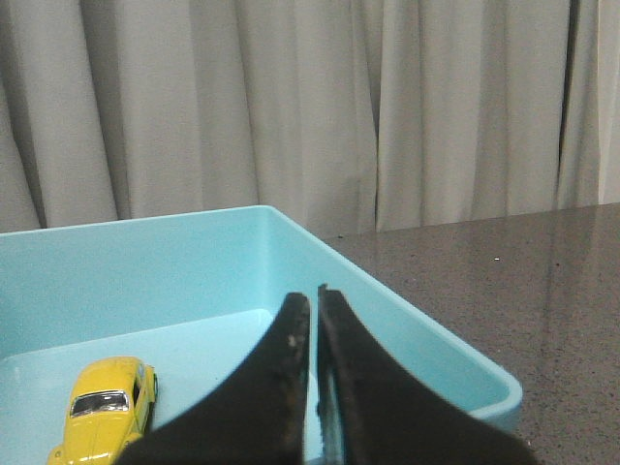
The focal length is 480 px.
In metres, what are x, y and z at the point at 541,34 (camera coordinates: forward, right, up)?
(0.727, 0.347, 0.269)

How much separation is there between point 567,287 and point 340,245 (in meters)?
0.27

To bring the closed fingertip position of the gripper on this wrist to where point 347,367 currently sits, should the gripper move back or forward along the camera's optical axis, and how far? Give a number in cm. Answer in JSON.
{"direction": "back", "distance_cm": 4.0}

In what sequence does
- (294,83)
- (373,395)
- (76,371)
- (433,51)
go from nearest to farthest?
(373,395)
(76,371)
(294,83)
(433,51)

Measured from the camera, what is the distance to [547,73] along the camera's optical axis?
0.74 meters

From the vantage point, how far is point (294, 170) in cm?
64.4

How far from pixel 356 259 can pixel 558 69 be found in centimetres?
45.2

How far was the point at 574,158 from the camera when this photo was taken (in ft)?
2.59

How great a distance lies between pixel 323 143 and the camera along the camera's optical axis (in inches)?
24.44

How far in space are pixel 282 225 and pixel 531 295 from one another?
0.28 meters

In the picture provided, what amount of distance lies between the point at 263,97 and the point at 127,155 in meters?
0.19

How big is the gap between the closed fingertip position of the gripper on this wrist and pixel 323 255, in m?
0.20

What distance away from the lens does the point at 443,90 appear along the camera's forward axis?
2.286 ft

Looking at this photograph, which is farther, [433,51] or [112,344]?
[433,51]

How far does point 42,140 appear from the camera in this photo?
0.54m

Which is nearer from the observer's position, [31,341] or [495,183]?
[31,341]

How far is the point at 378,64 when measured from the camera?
646 mm

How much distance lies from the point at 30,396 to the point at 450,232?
1.835 feet

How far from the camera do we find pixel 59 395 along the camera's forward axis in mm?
327

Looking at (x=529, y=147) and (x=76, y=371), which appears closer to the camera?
(x=76, y=371)

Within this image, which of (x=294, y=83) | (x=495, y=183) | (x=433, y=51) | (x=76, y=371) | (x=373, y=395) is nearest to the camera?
(x=373, y=395)

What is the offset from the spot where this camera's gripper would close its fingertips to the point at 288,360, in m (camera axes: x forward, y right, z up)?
(-0.038, -0.003, 0.009)

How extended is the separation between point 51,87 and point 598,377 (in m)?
0.57

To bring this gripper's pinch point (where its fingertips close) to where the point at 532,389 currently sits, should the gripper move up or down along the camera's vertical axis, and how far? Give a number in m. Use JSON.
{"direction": "down", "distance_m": 0.091}

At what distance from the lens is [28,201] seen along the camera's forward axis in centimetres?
55.9

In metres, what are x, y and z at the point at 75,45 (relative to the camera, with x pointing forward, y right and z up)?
(0.518, -0.253, 0.180)

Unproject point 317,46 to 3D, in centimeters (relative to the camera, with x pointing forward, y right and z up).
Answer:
(59.4, 0.8, 20.7)
